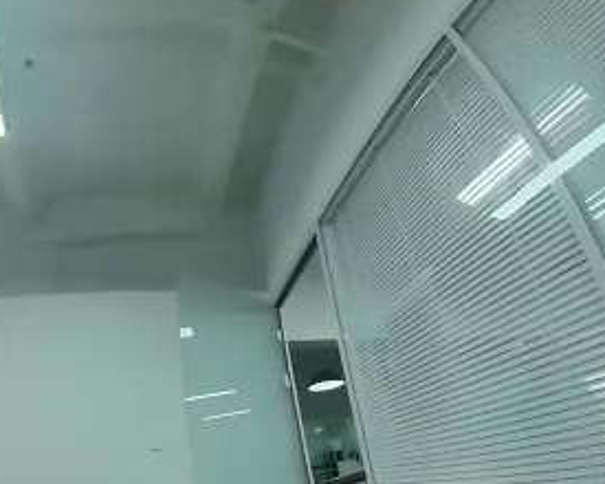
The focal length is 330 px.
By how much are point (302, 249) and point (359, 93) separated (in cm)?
90.3

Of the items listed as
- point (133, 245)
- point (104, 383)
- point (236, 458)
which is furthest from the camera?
point (133, 245)

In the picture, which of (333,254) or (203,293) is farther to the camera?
(203,293)

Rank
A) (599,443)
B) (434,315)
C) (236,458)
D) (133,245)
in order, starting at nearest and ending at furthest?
(599,443), (434,315), (236,458), (133,245)

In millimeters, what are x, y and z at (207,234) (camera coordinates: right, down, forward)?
(-833, -87, 3050)

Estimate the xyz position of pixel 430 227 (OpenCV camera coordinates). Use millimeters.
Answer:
(429, -65, 1116)

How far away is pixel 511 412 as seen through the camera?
0.671m

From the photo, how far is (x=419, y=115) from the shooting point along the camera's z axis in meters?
1.257

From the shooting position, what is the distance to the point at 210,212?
3185 millimetres

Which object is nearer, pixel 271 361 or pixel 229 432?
pixel 229 432

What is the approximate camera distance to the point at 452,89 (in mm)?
1109

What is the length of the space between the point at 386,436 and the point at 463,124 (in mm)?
1184

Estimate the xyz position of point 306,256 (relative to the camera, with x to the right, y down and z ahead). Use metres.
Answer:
(0.025, 0.084, 2.066)

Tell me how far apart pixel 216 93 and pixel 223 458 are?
2.268 m

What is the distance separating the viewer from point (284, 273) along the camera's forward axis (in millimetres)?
2303

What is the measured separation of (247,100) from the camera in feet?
7.707

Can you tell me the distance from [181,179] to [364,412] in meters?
2.528

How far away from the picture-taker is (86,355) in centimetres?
202.0

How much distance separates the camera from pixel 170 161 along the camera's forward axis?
2.837 m

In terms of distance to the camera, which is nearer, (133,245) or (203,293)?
(203,293)

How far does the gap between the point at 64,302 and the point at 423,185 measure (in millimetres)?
2414

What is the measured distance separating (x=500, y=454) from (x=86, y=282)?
2870 mm

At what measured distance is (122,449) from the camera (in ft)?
5.612
